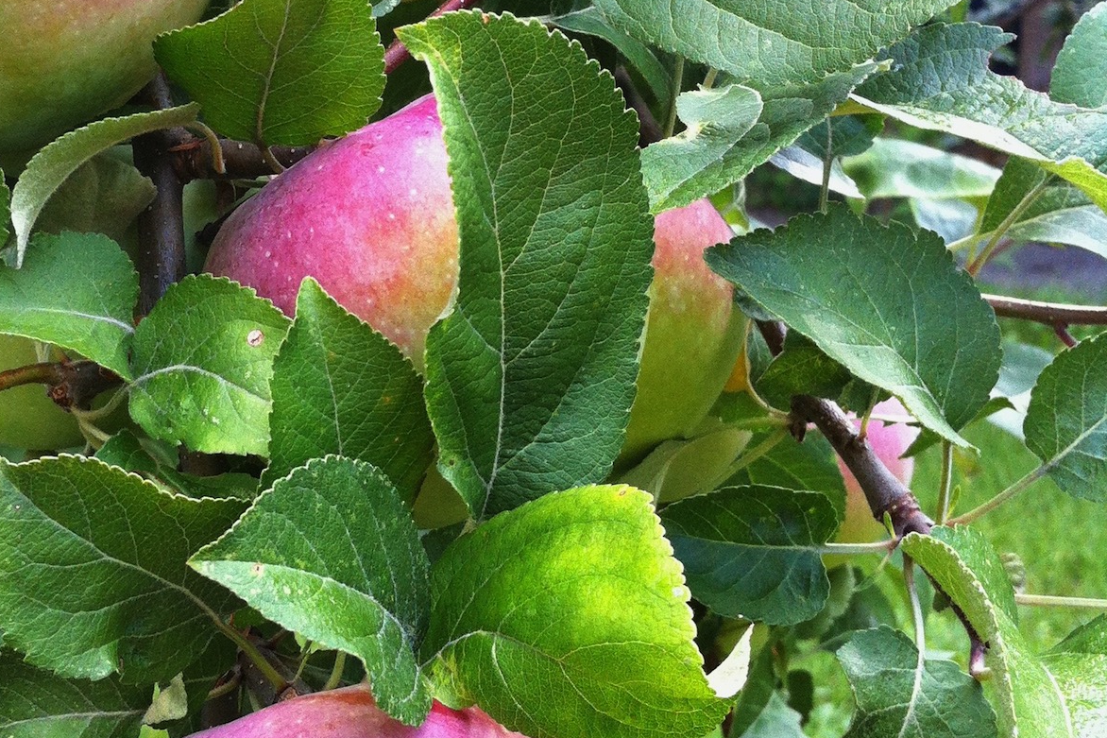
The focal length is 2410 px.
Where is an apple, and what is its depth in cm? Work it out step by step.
Pixel: (417, 264)
Edge pixels: (245, 202), (740, 348)
Apparent size = sqrt((740 - 245)^2 + (348 - 202)^2) = 516 px
Physical size: about 8.0 cm
Depth = focal length * physical size / apparent size = 2410 * 8.0 / 516 = 37.4 cm
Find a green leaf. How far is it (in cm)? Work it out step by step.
Pixel: (533, 262)
Edge pixels: (529, 24), (540, 492)
Apparent size = sqrt((540 - 529)^2 + (492 - 24)^2) = 468 px
Physical size: about 6.6 cm
Depth = focal length * physical size / apparent size = 2410 * 6.6 / 468 = 34.0 cm
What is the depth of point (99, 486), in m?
0.330
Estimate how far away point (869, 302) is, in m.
0.392
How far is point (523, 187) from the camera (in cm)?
33.7
